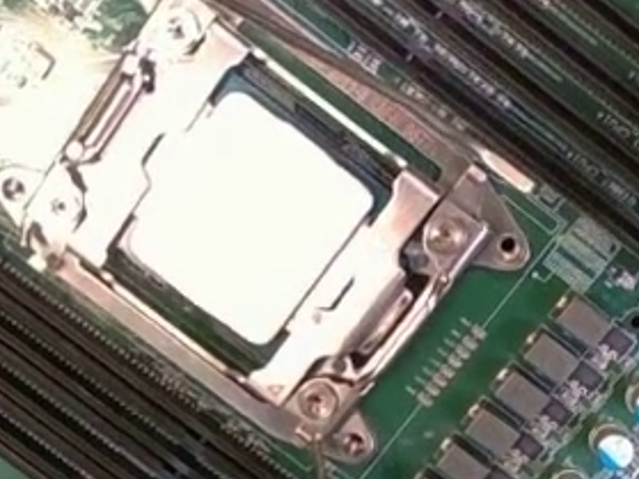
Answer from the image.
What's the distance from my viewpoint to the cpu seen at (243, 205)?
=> 19.1 cm
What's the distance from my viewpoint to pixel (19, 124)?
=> 20.6 cm
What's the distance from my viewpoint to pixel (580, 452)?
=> 19.2 cm
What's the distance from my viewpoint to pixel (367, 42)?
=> 18.9 cm
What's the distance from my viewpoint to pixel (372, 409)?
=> 19.9 cm
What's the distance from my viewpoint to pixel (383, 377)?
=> 19.8 cm
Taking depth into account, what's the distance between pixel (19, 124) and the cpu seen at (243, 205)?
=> 5.4 cm
